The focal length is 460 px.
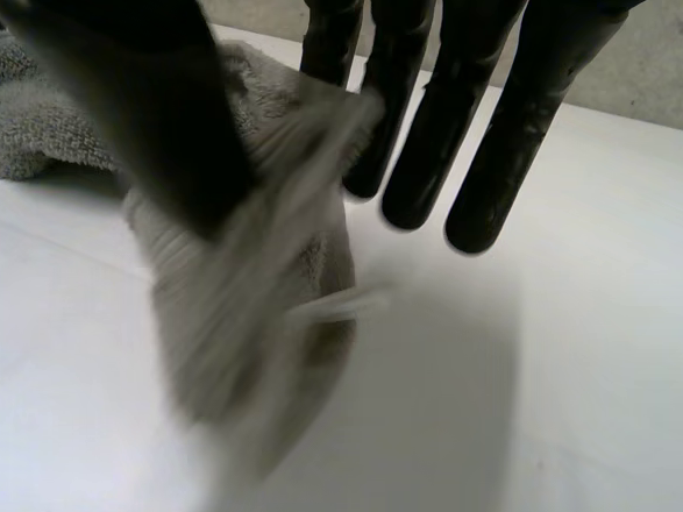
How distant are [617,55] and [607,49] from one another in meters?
0.01

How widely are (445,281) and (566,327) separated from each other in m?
0.07

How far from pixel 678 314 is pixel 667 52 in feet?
1.29

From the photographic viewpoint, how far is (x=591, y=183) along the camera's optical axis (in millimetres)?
387

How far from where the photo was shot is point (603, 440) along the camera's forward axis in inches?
8.33

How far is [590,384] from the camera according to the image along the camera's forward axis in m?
0.23

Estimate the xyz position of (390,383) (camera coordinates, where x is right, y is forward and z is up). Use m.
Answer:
(0.023, 0.220, -0.060)

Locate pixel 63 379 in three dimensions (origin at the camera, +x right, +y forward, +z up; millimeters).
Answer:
(-124, 201, -55)

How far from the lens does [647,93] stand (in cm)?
54.2

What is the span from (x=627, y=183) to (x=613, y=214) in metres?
0.07

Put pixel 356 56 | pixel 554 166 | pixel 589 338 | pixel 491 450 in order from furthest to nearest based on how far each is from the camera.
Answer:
pixel 356 56 > pixel 554 166 > pixel 589 338 > pixel 491 450

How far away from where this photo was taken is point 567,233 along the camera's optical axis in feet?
1.07

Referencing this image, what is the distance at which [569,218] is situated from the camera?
34.2 centimetres

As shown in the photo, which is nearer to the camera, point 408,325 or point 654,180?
point 408,325

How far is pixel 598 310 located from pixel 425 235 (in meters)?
0.11

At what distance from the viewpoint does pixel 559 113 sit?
0.52 meters

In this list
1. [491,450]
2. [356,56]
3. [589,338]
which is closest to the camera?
[491,450]

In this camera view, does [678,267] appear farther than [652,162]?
No

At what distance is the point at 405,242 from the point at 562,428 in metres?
0.14

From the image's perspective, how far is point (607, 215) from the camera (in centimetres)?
35.1

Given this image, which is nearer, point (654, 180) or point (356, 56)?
point (654, 180)

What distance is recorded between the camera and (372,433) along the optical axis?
7.87 inches

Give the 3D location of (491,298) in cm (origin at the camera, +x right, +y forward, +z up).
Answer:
(8.7, 26.9, -2.5)
